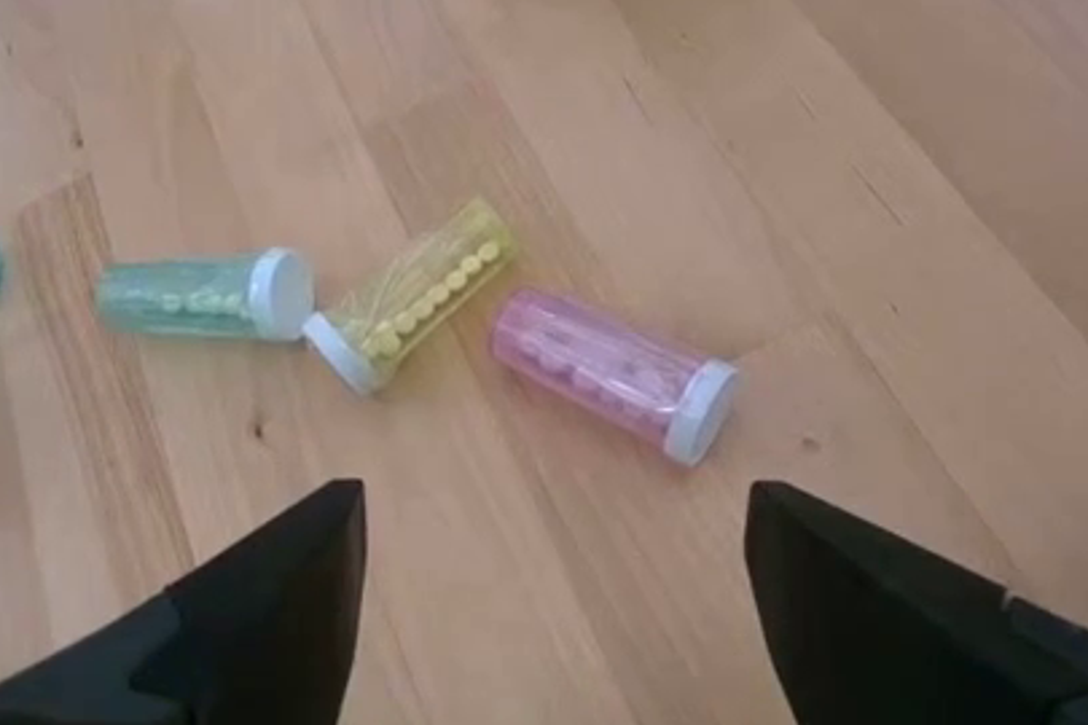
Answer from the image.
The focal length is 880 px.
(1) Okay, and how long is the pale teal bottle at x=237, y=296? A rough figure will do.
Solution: 7 centimetres
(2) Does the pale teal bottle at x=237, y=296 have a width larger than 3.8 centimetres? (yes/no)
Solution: no
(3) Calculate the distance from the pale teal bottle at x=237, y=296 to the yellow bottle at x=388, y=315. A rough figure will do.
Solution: 4 centimetres
